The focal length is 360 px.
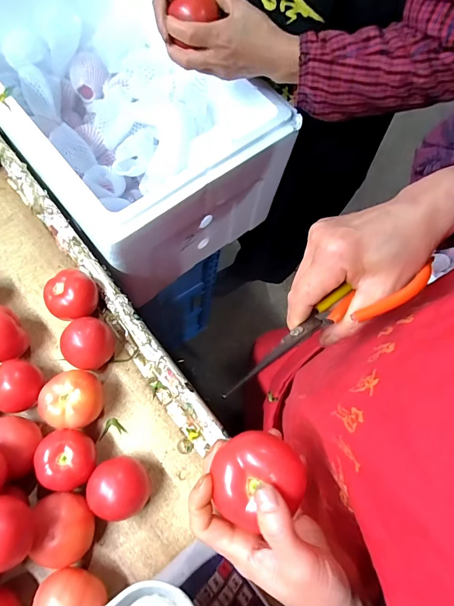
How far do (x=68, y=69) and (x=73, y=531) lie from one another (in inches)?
32.27

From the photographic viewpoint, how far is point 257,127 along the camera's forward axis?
0.60m

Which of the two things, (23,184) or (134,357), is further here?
(23,184)

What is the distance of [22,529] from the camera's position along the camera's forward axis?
1.032 feet

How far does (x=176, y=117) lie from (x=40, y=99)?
0.841 ft

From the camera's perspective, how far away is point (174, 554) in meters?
0.39

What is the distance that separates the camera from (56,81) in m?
0.75

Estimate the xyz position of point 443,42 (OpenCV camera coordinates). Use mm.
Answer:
(232, -279, 446)

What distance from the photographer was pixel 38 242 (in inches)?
21.01

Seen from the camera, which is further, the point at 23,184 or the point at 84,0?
the point at 84,0

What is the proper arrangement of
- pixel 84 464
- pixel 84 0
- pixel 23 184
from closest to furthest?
pixel 84 464, pixel 23 184, pixel 84 0

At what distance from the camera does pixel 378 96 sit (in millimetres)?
497

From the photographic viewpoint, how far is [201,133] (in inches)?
27.44

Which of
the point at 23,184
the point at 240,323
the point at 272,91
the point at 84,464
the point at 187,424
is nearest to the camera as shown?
the point at 84,464

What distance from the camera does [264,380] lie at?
26.50 inches

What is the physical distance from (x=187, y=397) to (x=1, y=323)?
24.4 centimetres

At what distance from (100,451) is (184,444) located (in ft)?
0.34

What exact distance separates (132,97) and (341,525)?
78.3 cm

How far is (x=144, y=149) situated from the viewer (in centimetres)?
69.4

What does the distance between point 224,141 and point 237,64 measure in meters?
0.16

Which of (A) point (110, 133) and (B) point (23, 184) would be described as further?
(A) point (110, 133)

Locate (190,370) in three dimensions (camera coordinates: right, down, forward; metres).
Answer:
(-0.128, 0.235, 1.223)

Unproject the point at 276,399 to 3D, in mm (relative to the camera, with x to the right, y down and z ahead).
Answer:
(64, 128, 470)
